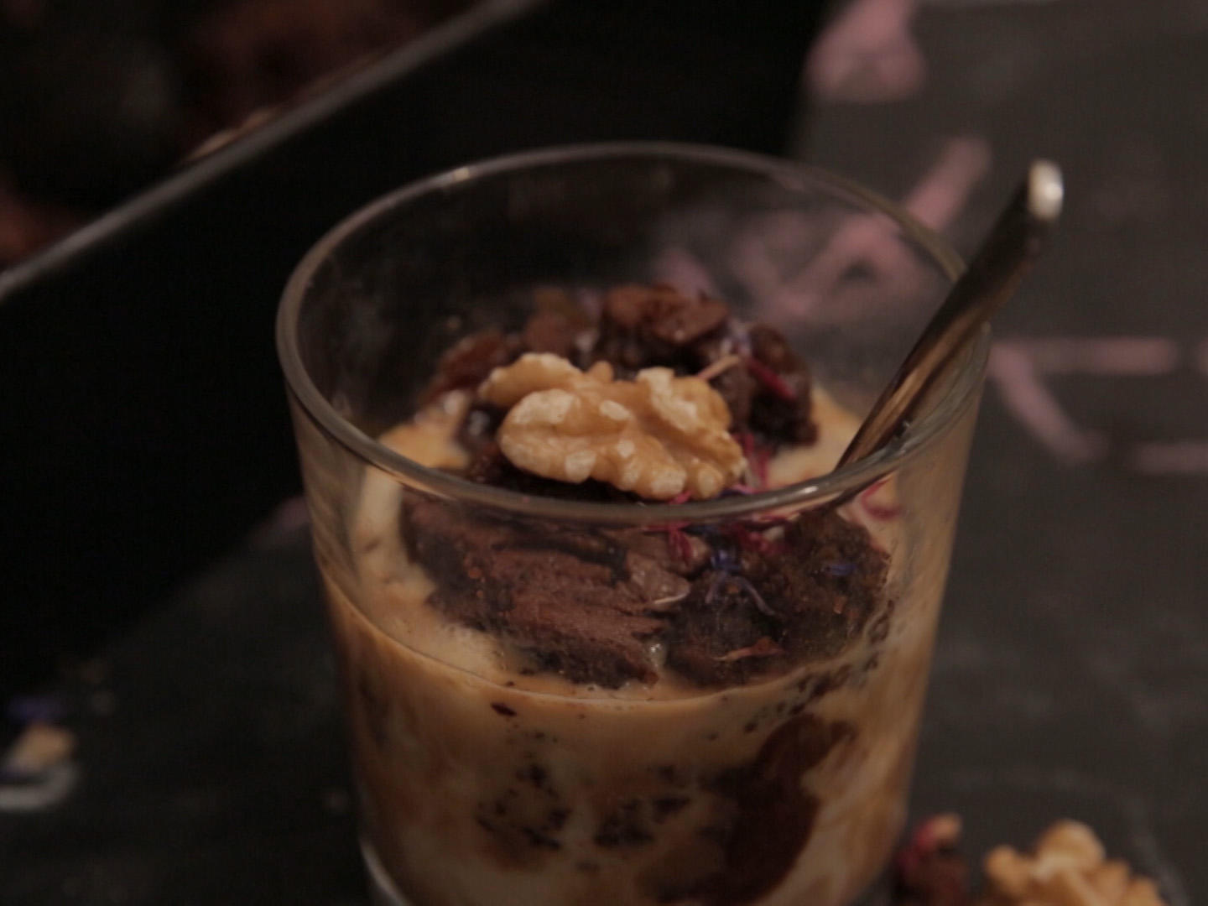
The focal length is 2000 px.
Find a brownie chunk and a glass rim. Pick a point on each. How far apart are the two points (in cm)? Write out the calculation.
Brownie chunk: at (546, 590), depth ≈ 21.5 cm
Glass rim: at (643, 508), depth ≈ 20.2 cm
Difference in the image plane ≈ 1.4 cm
Depth difference = 21.5 - 20.2 = 1.3 cm
Total distance = √(difference in the image plane² + depth difference²) = √(1.4² + 1.3²) = 1.9 cm
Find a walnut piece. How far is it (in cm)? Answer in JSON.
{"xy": [614, 428], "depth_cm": 23.6}
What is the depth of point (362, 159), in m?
0.336
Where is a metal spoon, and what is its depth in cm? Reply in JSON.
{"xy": [966, 306], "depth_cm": 21.1}
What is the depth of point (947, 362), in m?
0.218
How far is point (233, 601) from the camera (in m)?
0.339
